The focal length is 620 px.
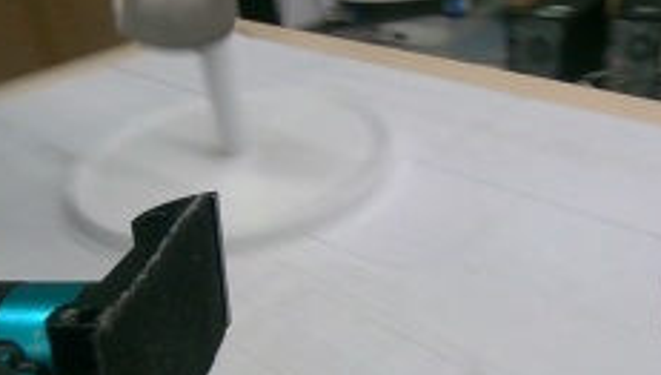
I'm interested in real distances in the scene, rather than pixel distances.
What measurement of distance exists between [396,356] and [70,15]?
1896mm

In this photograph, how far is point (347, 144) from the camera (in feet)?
1.349

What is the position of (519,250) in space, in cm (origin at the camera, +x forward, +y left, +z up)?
(31.0, -9.7, -3.2)

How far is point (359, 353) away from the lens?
262mm

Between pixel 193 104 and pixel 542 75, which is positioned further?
pixel 542 75

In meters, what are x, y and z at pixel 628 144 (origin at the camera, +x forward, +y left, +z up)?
(0.392, -0.195, 0.028)

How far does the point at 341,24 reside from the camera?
307.6cm

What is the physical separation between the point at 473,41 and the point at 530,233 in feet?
8.381

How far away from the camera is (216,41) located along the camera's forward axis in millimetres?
349

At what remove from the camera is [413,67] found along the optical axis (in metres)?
0.591

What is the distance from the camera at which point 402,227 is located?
0.339m

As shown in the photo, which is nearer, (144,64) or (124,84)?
(124,84)

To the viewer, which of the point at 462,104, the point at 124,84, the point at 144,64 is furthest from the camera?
the point at 144,64

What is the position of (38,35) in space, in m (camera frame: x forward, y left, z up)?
(1.831, 0.815, 0.426)

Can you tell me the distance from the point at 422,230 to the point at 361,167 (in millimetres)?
66

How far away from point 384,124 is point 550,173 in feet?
0.390

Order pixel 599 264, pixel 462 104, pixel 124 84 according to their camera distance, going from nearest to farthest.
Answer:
1. pixel 599 264
2. pixel 462 104
3. pixel 124 84

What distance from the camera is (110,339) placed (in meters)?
0.068

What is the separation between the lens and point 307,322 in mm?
283

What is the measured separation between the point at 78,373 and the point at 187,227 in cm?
2.7

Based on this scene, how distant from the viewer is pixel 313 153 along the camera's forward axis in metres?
0.406

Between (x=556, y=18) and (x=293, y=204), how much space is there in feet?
4.945
